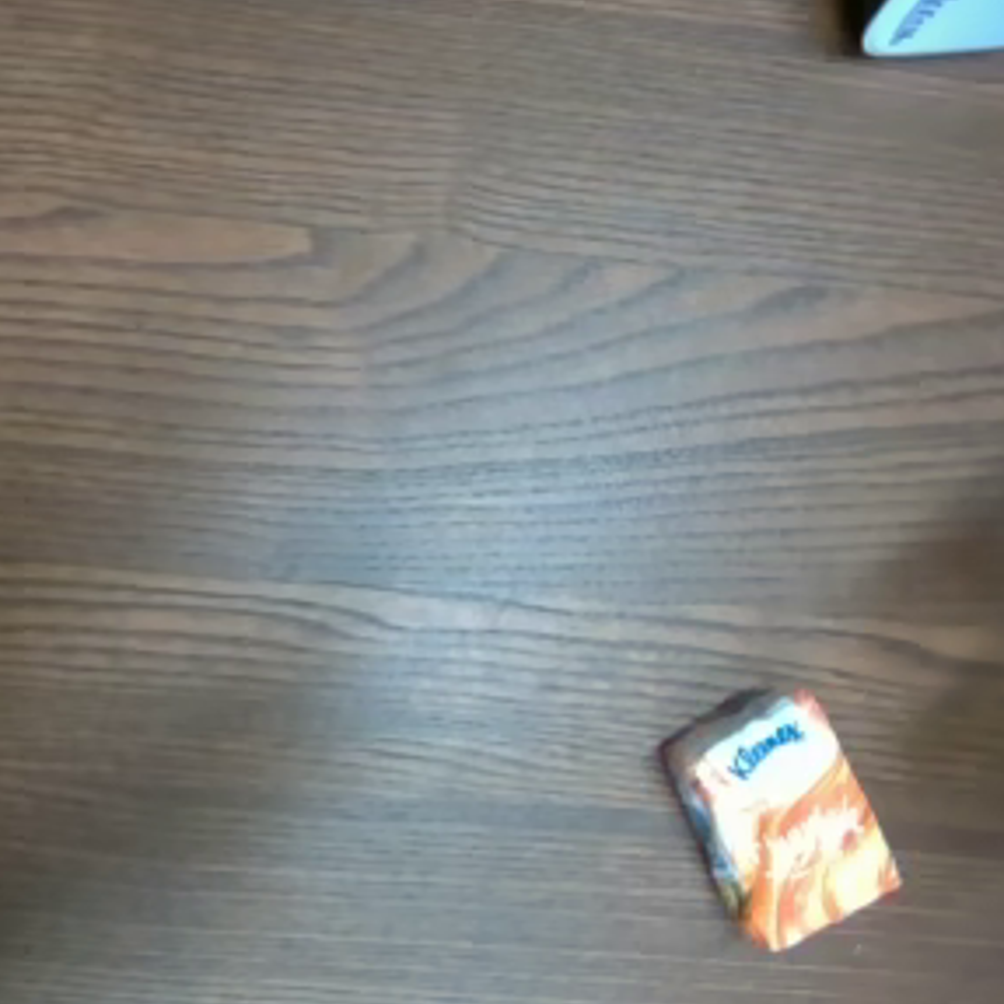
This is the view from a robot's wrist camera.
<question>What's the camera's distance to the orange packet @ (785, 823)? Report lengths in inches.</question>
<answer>14.8 in</answer>
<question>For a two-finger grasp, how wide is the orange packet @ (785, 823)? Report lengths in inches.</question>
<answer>2.2 in</answer>
